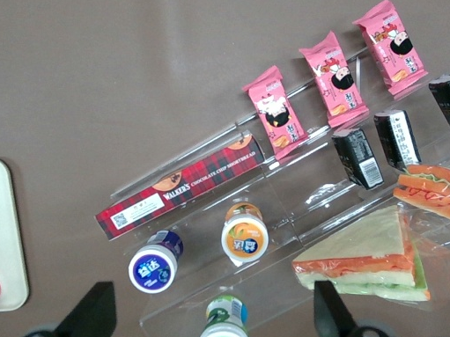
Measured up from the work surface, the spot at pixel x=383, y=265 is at 23.5cm.
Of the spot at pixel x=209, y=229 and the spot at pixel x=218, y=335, the spot at pixel x=218, y=335 is higher.
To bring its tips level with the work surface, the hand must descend 40.5cm.
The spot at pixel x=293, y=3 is 0.0cm above the work surface.
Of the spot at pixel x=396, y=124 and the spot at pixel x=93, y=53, the spot at pixel x=93, y=53 is lower.
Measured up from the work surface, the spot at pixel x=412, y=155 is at 14.2cm.
